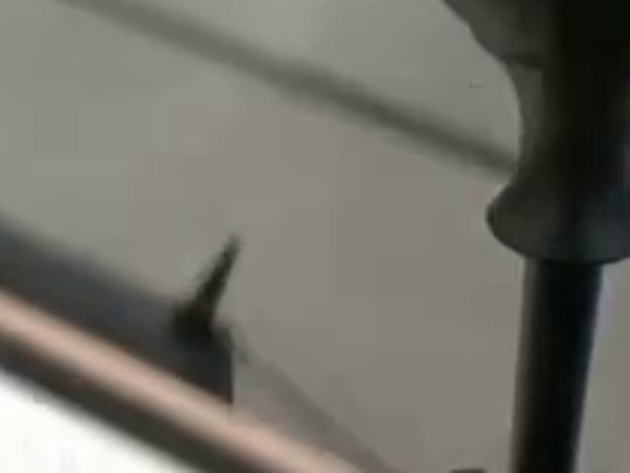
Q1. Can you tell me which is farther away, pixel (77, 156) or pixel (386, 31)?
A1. I think pixel (386, 31).

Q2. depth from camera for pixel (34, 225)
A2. It's roughly 1.86 metres from the lens.

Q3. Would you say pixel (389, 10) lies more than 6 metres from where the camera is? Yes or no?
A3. no

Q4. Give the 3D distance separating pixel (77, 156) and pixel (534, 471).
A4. They're about 2.00 metres apart.

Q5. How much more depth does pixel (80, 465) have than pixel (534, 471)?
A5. Around 0.25 metres deeper.

